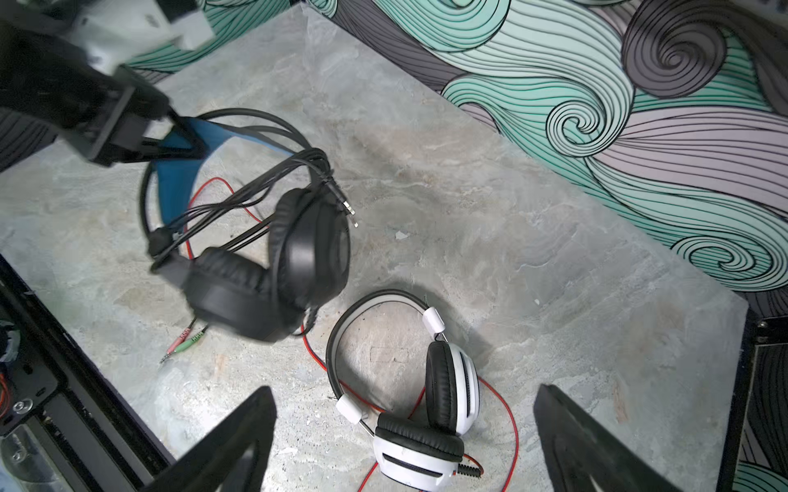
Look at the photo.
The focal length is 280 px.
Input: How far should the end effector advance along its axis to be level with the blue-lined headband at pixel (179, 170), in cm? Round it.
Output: 22
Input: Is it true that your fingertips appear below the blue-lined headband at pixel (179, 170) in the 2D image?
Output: yes
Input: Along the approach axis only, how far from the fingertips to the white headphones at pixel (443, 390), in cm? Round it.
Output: 14
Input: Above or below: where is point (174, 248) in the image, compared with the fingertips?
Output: above
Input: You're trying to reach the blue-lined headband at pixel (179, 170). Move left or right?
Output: left
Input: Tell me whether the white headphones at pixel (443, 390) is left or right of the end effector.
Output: right
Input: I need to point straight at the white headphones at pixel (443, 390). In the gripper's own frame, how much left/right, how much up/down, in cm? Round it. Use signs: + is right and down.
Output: [4, 19]
